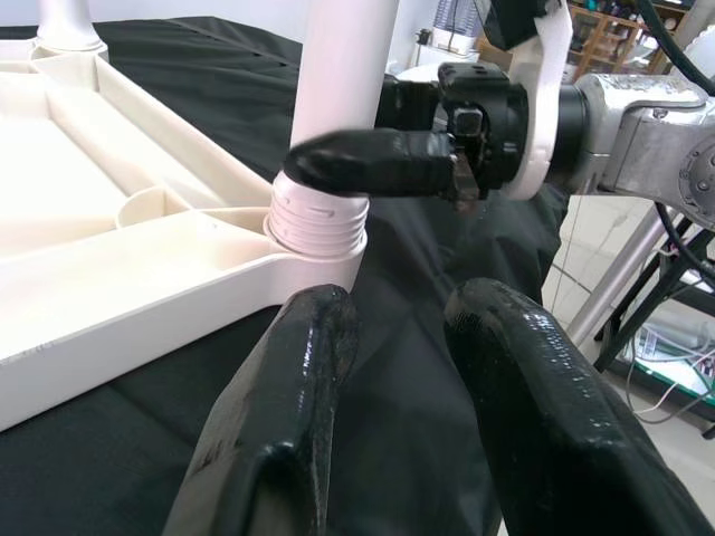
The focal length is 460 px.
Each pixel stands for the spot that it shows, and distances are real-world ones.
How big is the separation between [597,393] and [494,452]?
23 millimetres

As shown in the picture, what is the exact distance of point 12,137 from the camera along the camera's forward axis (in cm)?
31.6

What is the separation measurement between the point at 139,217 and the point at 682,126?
268mm

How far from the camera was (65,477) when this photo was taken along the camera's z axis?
0.16 metres

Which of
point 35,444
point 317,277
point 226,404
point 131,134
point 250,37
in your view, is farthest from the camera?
point 250,37

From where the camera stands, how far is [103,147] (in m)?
0.31

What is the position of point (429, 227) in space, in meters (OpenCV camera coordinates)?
(0.048, -0.027, 0.341)

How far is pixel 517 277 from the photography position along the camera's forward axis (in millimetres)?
320

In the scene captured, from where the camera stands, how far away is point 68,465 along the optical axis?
0.526 feet

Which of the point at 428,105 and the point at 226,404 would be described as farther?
the point at 428,105

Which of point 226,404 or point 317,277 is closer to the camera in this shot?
point 226,404

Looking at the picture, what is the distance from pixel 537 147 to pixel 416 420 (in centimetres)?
13.4

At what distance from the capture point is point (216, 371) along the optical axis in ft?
0.66

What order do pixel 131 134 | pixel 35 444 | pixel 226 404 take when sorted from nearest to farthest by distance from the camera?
pixel 226 404 < pixel 35 444 < pixel 131 134

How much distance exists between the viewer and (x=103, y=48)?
395 millimetres

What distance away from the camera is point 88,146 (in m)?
0.32

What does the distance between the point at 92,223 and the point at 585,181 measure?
0.27 metres

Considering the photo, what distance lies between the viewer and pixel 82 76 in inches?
14.47

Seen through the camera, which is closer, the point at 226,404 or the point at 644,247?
the point at 226,404

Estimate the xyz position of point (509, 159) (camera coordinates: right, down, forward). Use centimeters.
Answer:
(6.3, -4.5, 19.9)

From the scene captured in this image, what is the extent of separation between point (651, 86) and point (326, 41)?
0.479 feet

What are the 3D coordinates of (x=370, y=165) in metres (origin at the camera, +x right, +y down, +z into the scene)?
(0.002, -0.039, 0.181)

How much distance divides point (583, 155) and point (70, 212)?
28.0 centimetres
